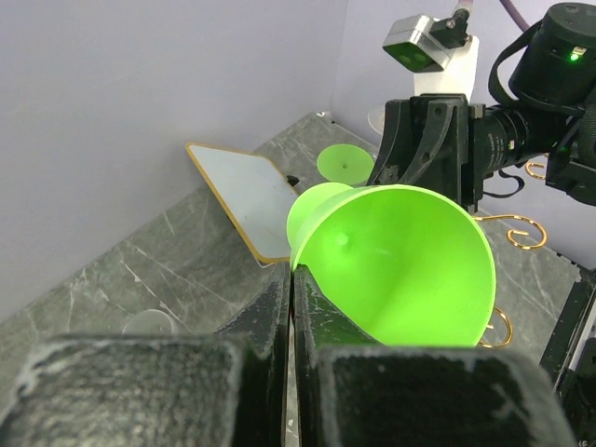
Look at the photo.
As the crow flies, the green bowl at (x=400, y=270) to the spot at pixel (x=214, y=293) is 50.3 cm.
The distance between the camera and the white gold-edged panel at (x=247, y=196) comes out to 63.9 cm.
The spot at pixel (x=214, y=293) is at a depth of 64.1 cm.
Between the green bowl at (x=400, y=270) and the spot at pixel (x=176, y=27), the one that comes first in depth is the green bowl at (x=400, y=270).
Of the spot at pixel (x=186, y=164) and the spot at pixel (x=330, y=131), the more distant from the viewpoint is the spot at pixel (x=330, y=131).
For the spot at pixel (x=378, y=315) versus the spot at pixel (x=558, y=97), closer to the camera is the spot at pixel (x=378, y=315).
